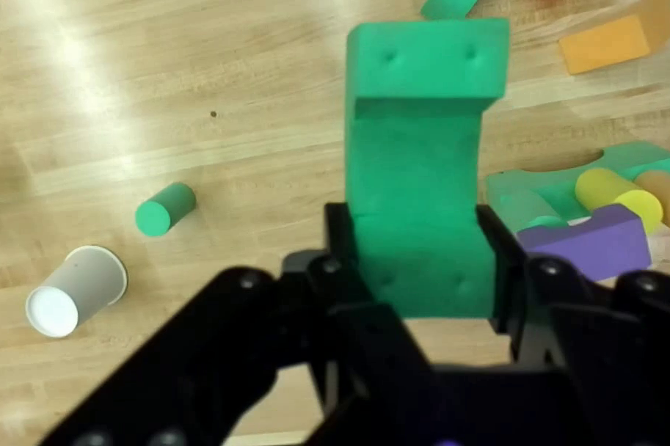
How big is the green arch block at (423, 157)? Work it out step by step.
Real size ≈ 7.6 cm
Endpoints: (418, 316), (428, 22)
Size in the image = √((428 − 418)² + (316 − 22)²) = 294 px
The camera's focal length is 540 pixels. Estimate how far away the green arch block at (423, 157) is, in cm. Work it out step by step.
Depth = focal length × real size / size in the image = 540 × 7.6 / 294 = 14.0 cm
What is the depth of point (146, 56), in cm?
56.6
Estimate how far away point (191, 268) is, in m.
0.619
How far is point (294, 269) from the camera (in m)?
0.134
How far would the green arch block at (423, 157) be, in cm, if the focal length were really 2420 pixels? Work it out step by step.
Depth = focal length × real size / size in the image = 2420 × 7.6 / 294 = 62.6 cm
